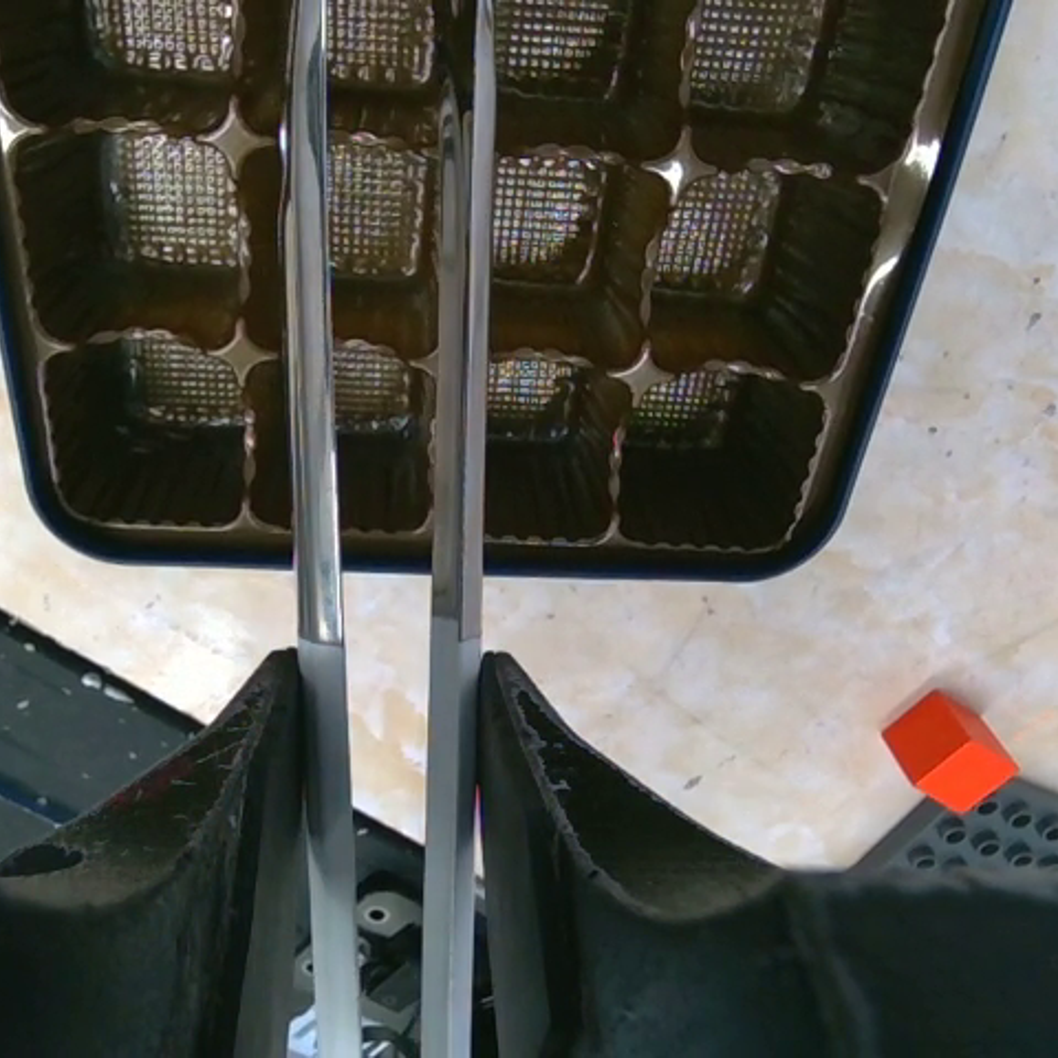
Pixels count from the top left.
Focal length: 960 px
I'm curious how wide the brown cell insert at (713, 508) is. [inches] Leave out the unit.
1.7
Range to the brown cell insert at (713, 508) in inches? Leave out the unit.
9.0
